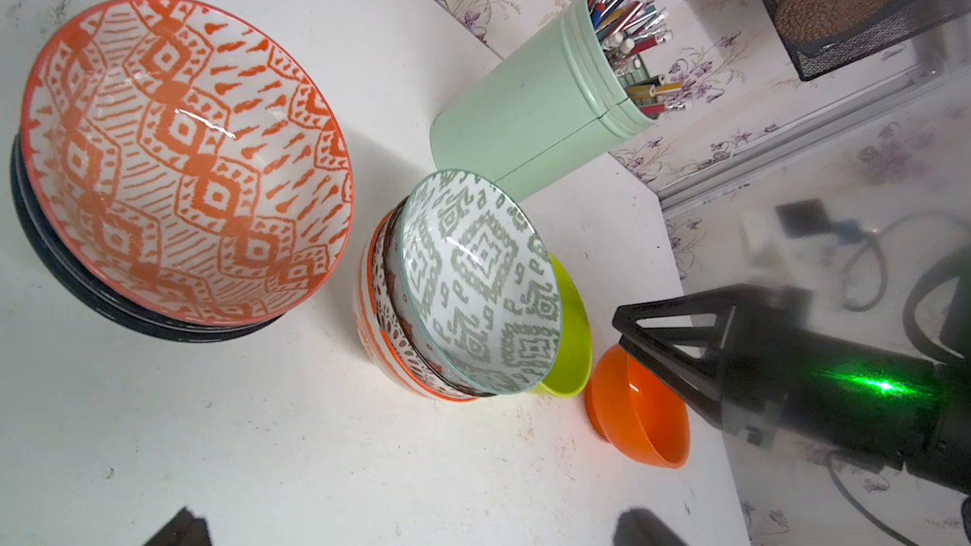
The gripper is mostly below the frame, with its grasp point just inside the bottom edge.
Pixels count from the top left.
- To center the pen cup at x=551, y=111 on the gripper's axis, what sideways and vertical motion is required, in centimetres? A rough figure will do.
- 10 cm right / 3 cm up
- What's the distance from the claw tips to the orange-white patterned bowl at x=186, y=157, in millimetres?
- 183 mm
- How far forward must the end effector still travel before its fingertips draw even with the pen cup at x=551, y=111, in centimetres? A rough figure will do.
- 28 cm
